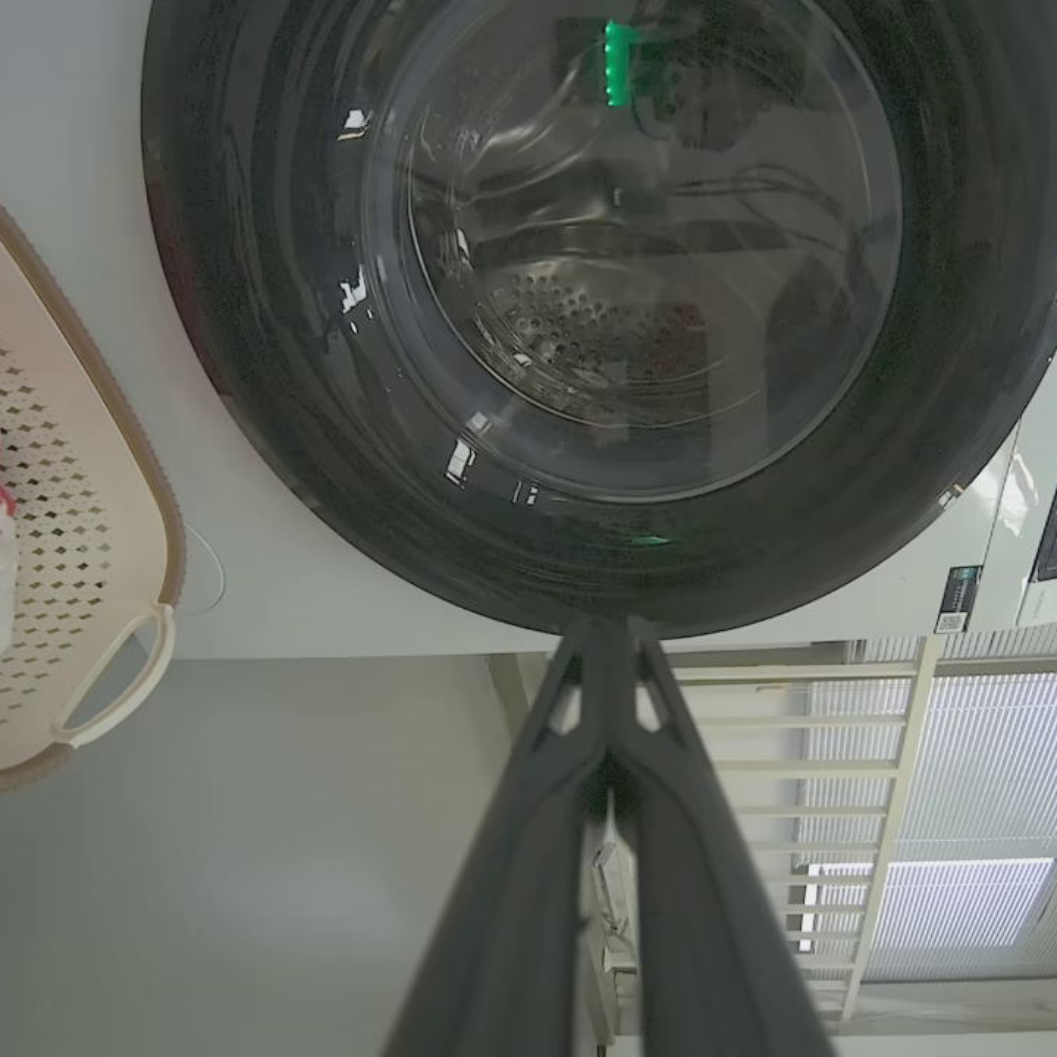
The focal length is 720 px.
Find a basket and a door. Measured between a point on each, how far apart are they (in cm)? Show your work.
Basket: pixel (115, 483), depth ≈ 46.1 cm
Door: pixel (278, 441), depth ≈ 42.2 cm
Gap in the image plane ≈ 13.0 cm
Depth gap = 46.1 - 42.2 = 3.9 cm
Total distance = √(gap in the image plane² + depth gap²) = √(13.0² + 3.9²) = 13.6 cm
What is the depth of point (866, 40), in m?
0.328
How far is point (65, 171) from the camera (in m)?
0.387
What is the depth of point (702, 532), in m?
0.461
